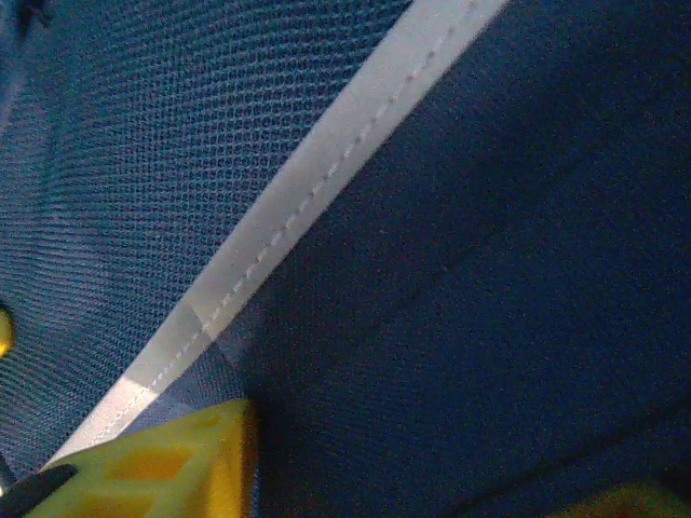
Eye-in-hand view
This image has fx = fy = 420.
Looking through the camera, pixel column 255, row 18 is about 88mm away.
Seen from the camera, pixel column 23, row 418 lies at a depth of 141mm.
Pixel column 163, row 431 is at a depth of 75mm.
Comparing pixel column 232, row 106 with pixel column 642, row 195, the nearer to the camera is pixel column 642, row 195.
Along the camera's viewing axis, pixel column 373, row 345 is 84mm out.
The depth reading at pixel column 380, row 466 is 84mm.
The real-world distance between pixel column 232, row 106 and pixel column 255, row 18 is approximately 19mm.
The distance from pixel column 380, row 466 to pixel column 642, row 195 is 66mm.
